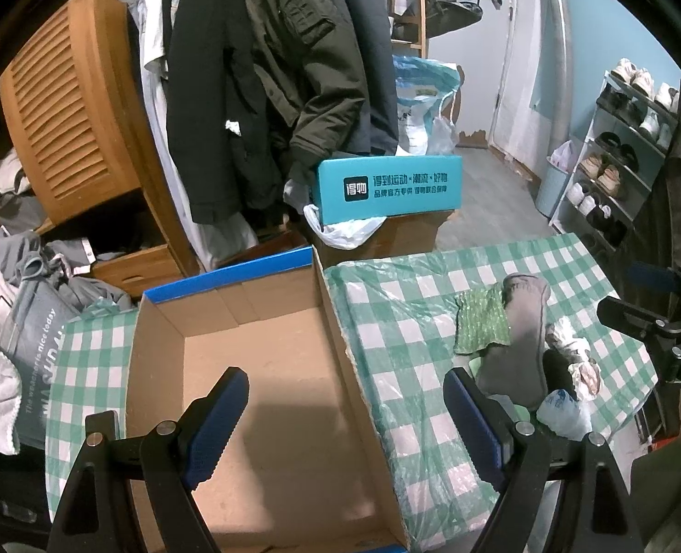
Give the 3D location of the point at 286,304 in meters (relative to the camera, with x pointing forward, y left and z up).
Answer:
(0.368, 0.071, -0.037)

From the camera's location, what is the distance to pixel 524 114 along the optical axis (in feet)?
4.173

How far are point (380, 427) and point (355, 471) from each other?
2.25 inches

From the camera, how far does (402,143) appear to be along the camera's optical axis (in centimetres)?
57.9

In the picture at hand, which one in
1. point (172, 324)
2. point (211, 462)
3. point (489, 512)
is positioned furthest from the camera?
point (172, 324)

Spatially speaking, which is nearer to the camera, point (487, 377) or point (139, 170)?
point (487, 377)

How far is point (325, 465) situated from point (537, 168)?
191.3 centimetres

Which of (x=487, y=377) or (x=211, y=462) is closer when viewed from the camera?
(x=211, y=462)

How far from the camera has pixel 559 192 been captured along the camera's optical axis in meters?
1.024

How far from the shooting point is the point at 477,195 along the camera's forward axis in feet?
4.131

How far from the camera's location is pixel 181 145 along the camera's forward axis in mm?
458

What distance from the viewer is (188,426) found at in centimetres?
6.6

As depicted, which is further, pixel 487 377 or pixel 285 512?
pixel 487 377

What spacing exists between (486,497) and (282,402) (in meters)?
0.269

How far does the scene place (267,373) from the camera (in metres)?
0.330

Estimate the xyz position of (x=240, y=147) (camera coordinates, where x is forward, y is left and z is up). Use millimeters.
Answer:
(522, 210, 275)

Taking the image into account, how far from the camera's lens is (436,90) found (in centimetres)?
50.4

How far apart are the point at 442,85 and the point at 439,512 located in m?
0.732

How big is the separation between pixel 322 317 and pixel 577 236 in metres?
1.380

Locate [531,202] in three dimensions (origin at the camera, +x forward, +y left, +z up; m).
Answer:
(1.255, -1.051, 0.425)

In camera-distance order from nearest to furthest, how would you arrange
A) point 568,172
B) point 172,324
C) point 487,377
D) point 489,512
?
1. point 489,512
2. point 487,377
3. point 172,324
4. point 568,172

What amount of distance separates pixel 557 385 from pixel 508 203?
1.220 meters

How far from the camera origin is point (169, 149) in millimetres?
463
